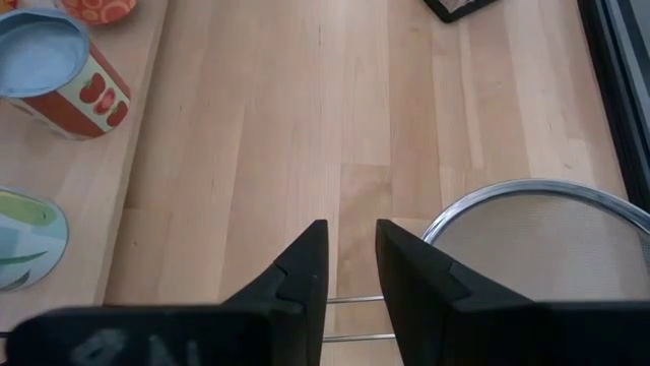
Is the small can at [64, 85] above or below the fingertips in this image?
above

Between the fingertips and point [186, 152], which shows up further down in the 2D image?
the fingertips

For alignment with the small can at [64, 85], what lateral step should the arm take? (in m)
0.164 meters to the left

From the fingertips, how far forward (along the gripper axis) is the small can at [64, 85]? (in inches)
4.1 inches

